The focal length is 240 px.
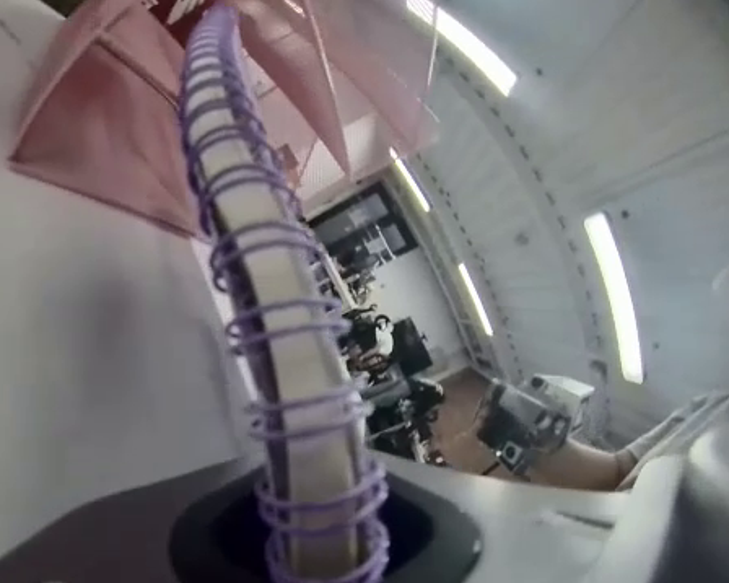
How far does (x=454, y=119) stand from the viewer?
2.790 m

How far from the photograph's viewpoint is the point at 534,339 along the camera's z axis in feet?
10.922

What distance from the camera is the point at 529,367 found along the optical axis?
12.162 feet

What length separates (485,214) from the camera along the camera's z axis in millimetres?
3325

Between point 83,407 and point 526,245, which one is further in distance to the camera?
point 526,245

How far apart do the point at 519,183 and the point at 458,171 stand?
4.485ft

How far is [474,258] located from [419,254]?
5.080 feet

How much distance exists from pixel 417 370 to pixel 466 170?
4.080 m

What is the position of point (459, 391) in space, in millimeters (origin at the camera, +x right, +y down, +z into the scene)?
(1991, 1951, 4739)

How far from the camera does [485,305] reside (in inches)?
164.54

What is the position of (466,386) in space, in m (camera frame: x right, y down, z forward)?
(2.150, 1.875, 4.818)

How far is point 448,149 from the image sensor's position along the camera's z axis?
3.293 metres

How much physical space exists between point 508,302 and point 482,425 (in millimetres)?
3986

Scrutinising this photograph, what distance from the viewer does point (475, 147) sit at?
109.07 inches

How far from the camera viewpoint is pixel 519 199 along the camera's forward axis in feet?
8.443

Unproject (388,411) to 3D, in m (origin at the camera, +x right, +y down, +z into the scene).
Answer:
(0.450, 1.955, 3.827)

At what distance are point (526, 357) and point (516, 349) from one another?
0.255 m

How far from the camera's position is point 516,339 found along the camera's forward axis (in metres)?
3.861

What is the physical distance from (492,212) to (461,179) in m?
0.666
